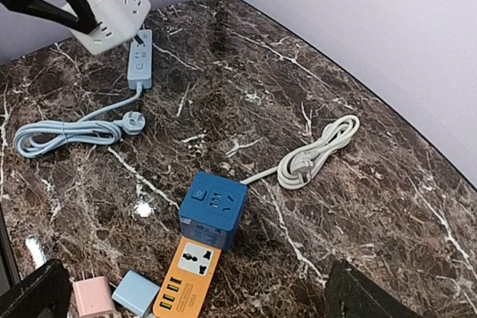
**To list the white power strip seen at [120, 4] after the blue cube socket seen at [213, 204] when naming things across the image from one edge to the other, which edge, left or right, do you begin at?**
Right

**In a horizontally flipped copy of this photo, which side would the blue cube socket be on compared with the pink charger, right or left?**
Left

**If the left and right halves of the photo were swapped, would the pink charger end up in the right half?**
Yes

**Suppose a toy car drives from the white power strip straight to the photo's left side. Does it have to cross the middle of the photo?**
No

